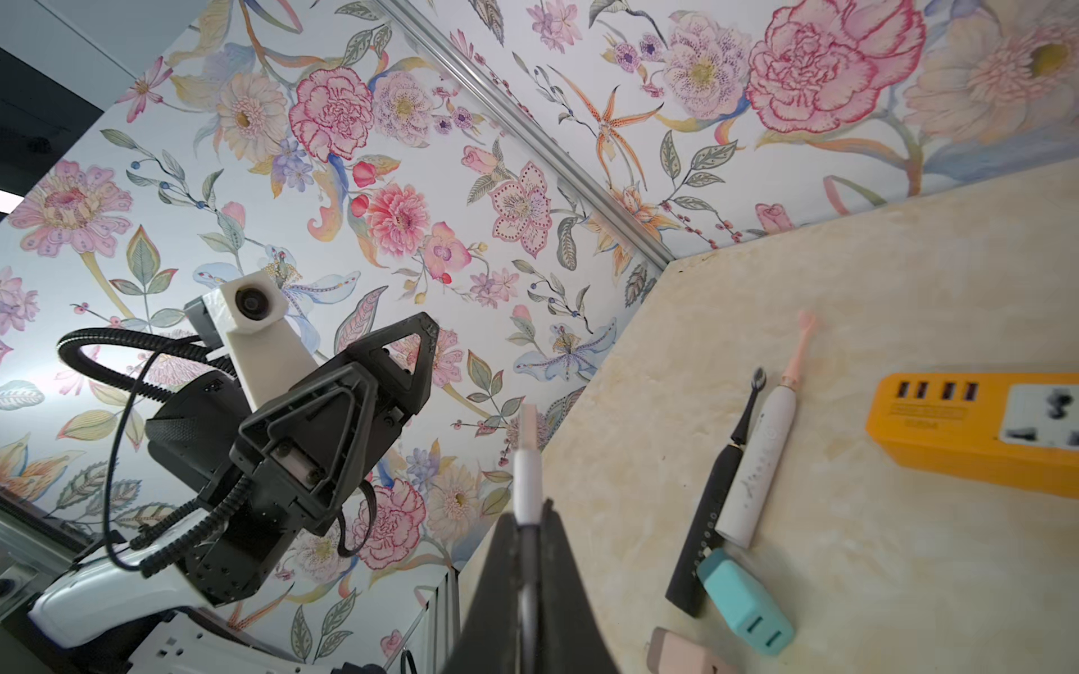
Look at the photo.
Find the distance between the black electric toothbrush near x=709, y=514 and the teal adapter near x=745, y=600. Round it. Tell me briefly. -> Just about 3in.
Is the teal adapter more than 3in in width? -> No
What's the z-distance of the teal adapter from the camera? Round it. Tell me briefly. -> Roughly 9in from the viewpoint.
